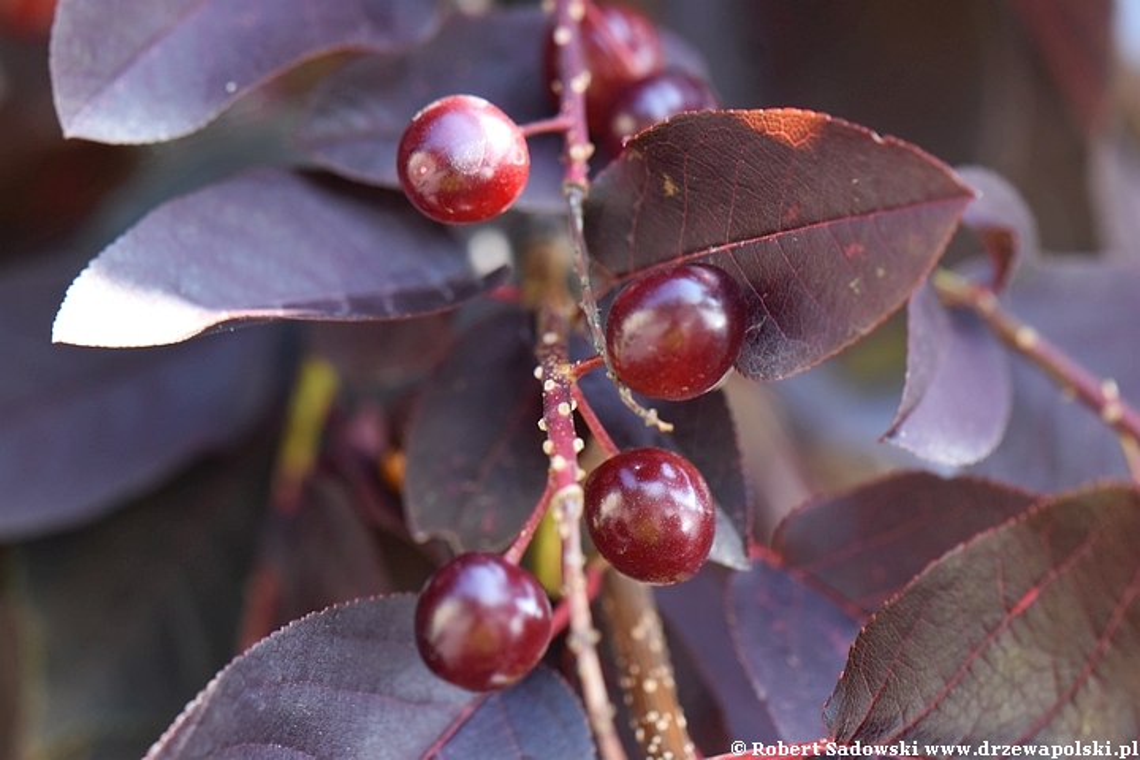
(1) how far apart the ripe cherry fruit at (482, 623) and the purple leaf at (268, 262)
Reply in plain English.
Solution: They're about 3.5 centimetres apart.
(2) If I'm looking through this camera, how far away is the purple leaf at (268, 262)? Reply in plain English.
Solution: That's 11.4 centimetres.
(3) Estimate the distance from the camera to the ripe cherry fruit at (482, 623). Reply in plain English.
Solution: Around 9.5 centimetres.
